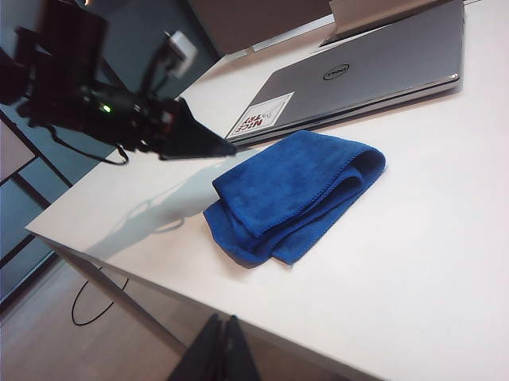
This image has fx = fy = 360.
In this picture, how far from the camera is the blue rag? 35.8 centimeters
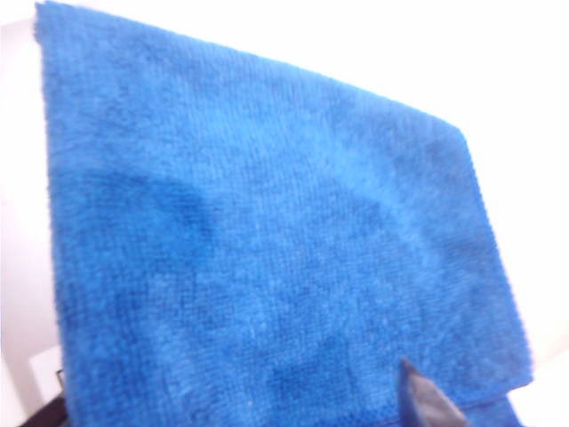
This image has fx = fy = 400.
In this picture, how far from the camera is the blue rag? 13.2 centimeters
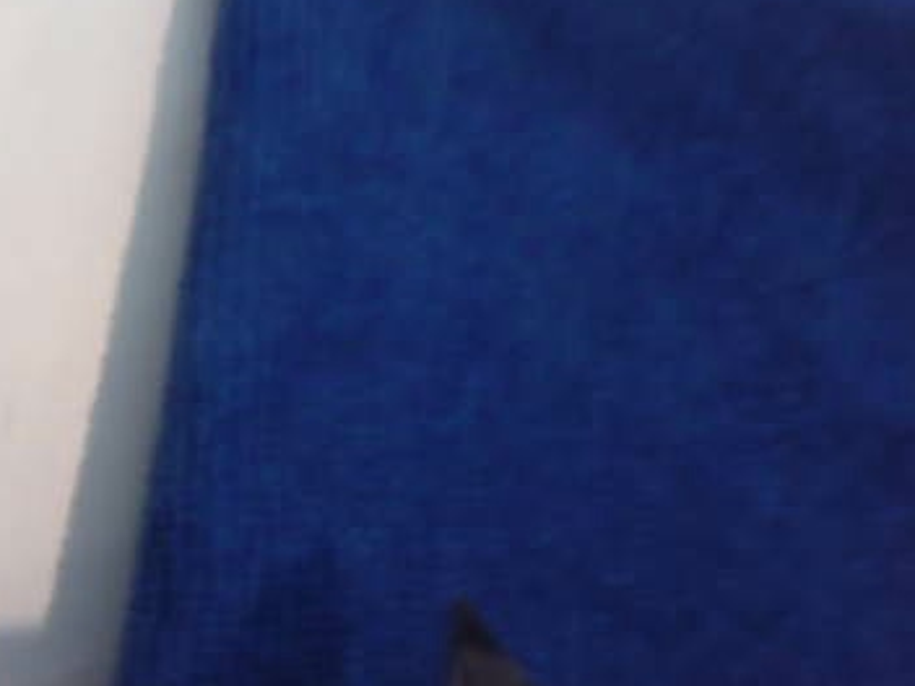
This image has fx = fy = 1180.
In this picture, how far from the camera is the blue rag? 15.7 centimeters
